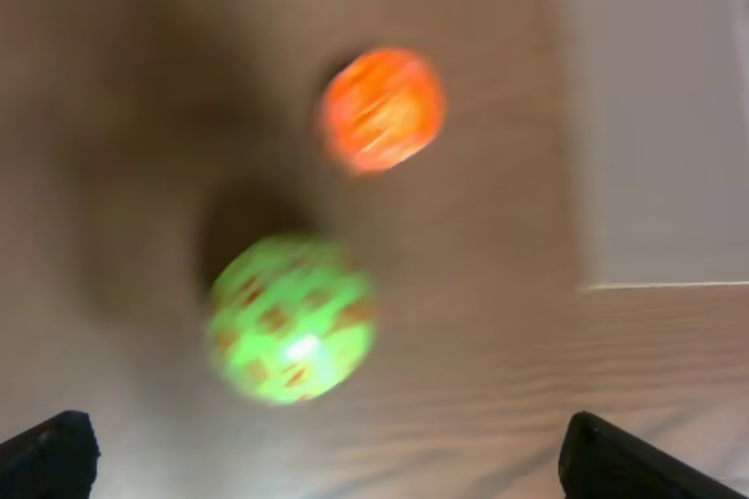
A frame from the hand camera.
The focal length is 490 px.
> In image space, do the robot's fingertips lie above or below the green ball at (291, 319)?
below
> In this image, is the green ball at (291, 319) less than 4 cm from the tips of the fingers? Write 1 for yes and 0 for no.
0
